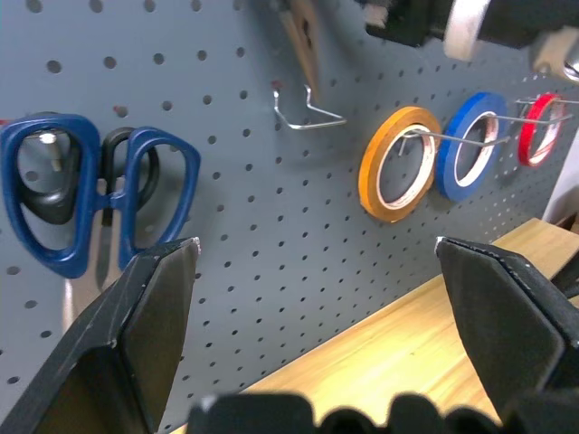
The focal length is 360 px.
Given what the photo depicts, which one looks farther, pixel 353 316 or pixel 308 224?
pixel 353 316

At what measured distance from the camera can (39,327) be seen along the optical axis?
0.694 feet

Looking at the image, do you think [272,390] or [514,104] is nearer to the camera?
[272,390]

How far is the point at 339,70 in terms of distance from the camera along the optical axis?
247mm

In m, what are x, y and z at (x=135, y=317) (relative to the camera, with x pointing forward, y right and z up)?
(0.066, -0.029, -0.018)

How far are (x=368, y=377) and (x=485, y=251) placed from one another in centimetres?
30.4

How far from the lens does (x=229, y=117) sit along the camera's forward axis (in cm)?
21.8

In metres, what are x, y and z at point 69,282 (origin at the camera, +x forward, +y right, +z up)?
(0.191, -0.119, -0.034)

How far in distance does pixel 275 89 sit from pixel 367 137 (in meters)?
0.10

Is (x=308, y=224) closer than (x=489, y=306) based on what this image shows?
No

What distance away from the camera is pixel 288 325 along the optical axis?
333 millimetres

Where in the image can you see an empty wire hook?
(308, 113)

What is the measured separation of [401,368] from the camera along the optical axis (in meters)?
0.36

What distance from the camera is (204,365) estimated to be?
29.5 cm

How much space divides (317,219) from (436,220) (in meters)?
0.18

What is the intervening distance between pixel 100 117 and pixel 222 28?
0.265ft

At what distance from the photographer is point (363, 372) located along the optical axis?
35.4 centimetres

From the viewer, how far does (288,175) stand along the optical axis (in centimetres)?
26.1
